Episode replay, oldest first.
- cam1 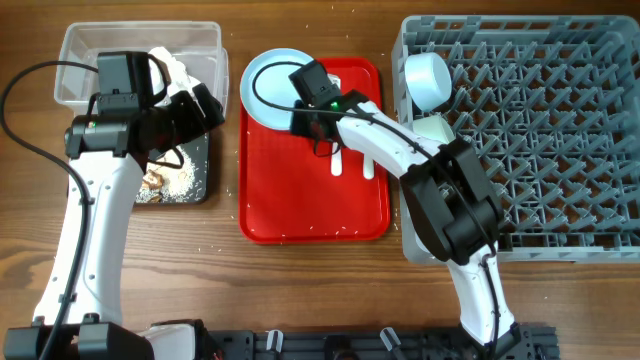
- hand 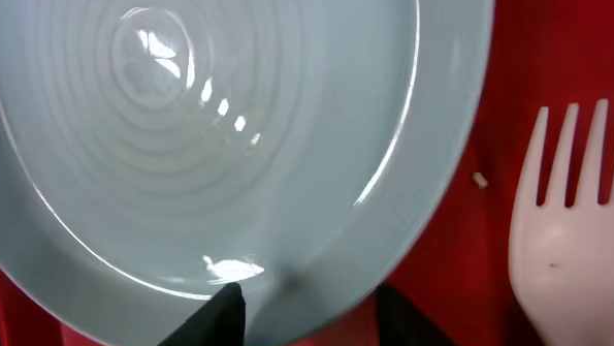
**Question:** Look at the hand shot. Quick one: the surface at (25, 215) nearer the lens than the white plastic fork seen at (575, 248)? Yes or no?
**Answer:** No.

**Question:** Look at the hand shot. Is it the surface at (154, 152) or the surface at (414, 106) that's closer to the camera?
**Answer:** surface at (414, 106)

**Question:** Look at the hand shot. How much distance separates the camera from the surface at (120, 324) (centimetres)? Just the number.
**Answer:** 11.1

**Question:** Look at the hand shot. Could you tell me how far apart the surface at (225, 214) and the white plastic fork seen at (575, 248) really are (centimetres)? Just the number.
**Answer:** 9.2

